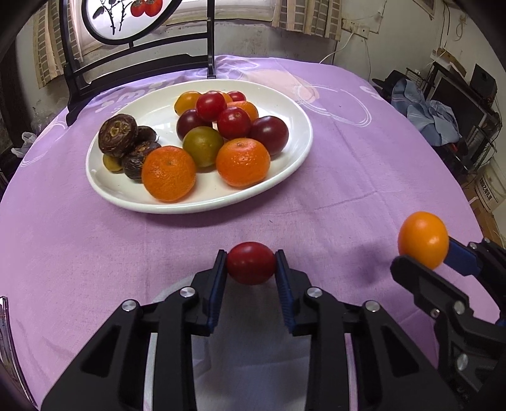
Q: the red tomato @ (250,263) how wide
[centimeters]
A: Something like 2.8 centimeters.
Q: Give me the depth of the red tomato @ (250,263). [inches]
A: Its depth is about 4.1 inches.
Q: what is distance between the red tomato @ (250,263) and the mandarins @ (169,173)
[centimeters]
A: Roughly 8.5 centimeters.
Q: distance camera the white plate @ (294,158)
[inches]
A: 6.3 inches.
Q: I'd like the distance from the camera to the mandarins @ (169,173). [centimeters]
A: Estimated at 13.1 centimeters.
